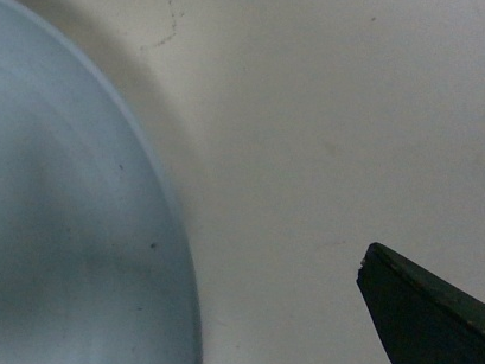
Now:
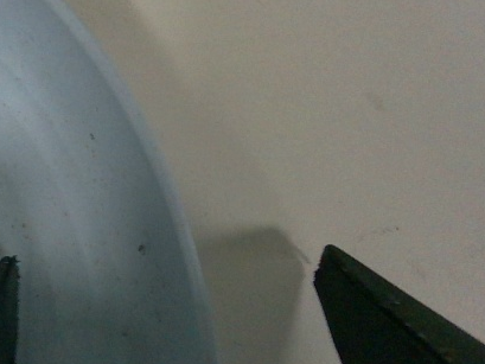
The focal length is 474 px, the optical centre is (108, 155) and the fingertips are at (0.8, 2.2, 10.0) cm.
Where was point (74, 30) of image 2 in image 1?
[111, 97]
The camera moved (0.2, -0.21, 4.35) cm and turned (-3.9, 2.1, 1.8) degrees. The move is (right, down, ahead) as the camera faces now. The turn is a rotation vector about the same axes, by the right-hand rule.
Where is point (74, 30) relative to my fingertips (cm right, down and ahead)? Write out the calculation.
Same point in image 1: (111, 97)
Lens distortion: small
Corrected for the turn = (111, 97) rotated by (3.9, -2.1, -1.8) degrees = (91, 64)
Shift in y = 64 - 30 = 34 px
Pixels from centre = 64 - 155 = -91 px
Depth = (focal length * move down - pixels from centre * move ahead) / shift = (474 * (-0.21) - (-91) * 4.35) / 34 = (-99.54 - (-395.85)) / 34 = 296.31 / 34 = 8.7 cm
Right of the camera = (x - centre x) * depth / focal length = (74 - 108) * 8.7 / 474 = -0.6 cm
Down from the camera = (y - centre y) * depth / focal length = (30 - 155) * 8.7 / 474 = -2.3 cm
Offset = (right, down, depth) - fingertips = (-0.6, -2.3, 8.7) - (0.8, 2.2, 10.0) = (-1.4, -4.5, -1.3) cm
Between the fingers? no
